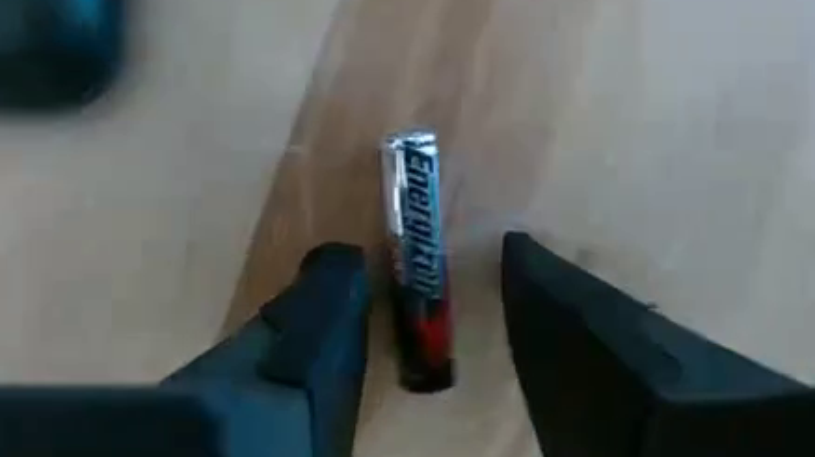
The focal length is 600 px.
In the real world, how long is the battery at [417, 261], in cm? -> Approximately 4.1 centimetres.
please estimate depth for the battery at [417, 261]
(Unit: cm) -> Approximately 9.1 centimetres.
